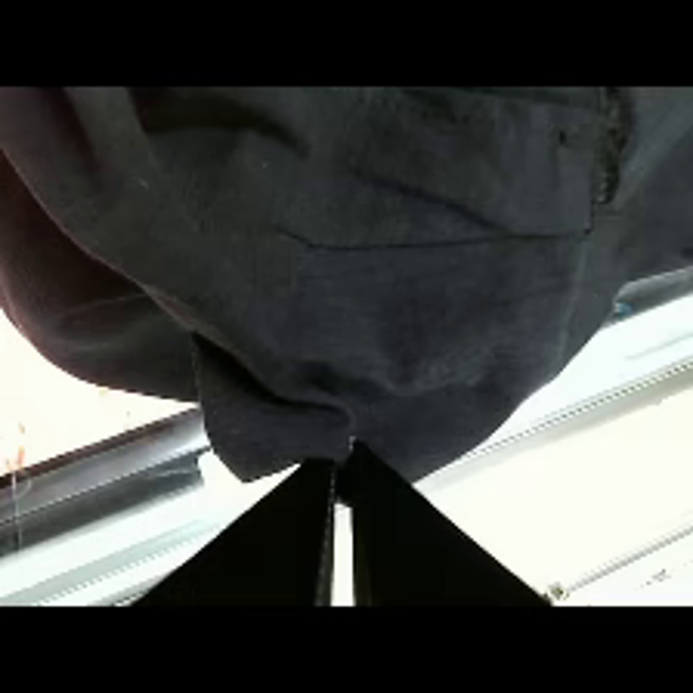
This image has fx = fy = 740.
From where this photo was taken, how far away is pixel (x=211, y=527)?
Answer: The image puts pixel (x=211, y=527) at a depth of 28.6 cm.
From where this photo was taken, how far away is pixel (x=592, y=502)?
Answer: The image puts pixel (x=592, y=502) at a depth of 35.1 cm.
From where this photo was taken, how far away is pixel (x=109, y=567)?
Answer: The image puts pixel (x=109, y=567) at a depth of 27.7 cm.
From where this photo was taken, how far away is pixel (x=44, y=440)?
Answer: The image puts pixel (x=44, y=440) at a depth of 25.1 cm.
